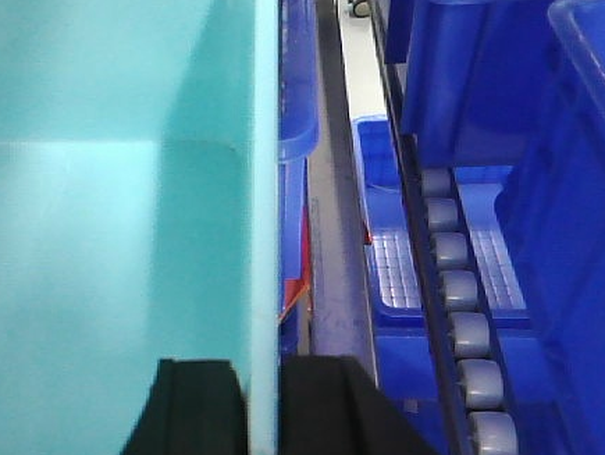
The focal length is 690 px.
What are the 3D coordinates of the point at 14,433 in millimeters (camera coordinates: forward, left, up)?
(217, 92, -66)

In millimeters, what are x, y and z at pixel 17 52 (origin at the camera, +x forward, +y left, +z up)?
(226, 95, 59)

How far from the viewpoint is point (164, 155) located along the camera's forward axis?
0.800ft

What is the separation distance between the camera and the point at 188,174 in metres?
0.242

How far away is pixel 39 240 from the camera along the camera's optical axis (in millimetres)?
220

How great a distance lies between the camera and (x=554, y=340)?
1.419 feet

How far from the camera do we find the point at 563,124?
409 mm

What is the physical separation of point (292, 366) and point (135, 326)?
114mm

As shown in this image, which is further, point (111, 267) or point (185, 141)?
point (185, 141)

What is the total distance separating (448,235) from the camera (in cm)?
51.2

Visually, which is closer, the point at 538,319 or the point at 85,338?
the point at 85,338

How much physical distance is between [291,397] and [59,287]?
0.133 m

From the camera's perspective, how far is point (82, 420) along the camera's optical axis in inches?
8.67

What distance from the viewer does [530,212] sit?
18.44 inches

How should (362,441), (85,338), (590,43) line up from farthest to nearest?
(590,43)
(85,338)
(362,441)

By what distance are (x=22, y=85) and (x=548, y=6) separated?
1.077 feet

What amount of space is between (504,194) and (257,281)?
43.1 centimetres

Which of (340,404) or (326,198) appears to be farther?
(326,198)

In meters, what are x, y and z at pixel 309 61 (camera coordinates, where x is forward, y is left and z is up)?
(0.378, -0.004, 0.090)

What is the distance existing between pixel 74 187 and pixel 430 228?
0.342 m

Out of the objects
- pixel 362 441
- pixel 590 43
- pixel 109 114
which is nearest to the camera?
pixel 362 441

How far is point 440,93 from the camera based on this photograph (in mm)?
506

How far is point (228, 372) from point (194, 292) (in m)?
0.116
